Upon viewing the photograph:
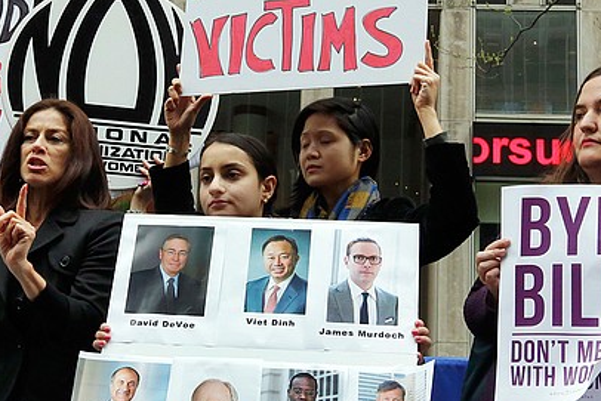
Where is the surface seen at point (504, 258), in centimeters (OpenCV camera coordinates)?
(50, 14, 274)

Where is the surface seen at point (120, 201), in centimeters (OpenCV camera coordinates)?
(-122, 1, 736)

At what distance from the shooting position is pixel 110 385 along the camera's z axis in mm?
2817

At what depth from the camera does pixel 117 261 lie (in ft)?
10.1

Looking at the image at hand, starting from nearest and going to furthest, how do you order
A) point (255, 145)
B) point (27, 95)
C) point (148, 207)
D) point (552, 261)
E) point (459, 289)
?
point (552, 261) < point (255, 145) < point (148, 207) < point (27, 95) < point (459, 289)

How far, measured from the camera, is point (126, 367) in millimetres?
2837

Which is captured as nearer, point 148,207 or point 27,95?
point 148,207

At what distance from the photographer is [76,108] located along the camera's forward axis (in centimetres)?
356

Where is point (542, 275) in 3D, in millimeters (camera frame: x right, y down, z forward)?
(579, 181, 2689)

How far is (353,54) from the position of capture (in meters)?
3.58

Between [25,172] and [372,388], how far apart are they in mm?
1359

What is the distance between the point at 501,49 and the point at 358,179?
58.8 feet

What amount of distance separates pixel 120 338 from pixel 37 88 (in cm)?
327

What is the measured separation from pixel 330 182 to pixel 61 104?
36.4 inches

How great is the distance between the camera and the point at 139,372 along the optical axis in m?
2.83

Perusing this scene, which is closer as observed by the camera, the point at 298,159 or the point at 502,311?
the point at 502,311

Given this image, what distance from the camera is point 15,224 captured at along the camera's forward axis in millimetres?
2990

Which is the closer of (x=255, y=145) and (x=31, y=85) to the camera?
(x=255, y=145)

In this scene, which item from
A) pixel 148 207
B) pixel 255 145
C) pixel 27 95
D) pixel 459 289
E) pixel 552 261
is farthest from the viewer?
pixel 459 289

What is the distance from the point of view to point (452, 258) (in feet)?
67.1

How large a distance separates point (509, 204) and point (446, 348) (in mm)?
17425

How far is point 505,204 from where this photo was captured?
2745 millimetres

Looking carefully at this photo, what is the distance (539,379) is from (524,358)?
0.20 feet
